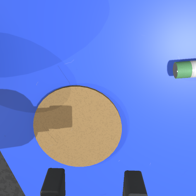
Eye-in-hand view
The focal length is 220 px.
> The surface at (139, 16) and the coaster at (77, 126): which of them is farther from the lens?
The coaster at (77, 126)
> Where along the depth axis is the surface at (186, 64), counting from the camera? A rough figure will do.
19 cm
> depth of the surface at (73, 100)
A rough figure will do.
21 cm
> Need the closer of the surface at (136, 28) and the surface at (28, 147) to the camera.
The surface at (136, 28)
> Could you estimate how far the surface at (137, 92) is from the camera? A rough figure will do.
21 cm
> depth from camera for the surface at (97, 151)
A rough figure will do.
22 cm
> Can you measure the coaster at (77, 126) to the surface at (137, 92)? A rough figure will do.
7 cm
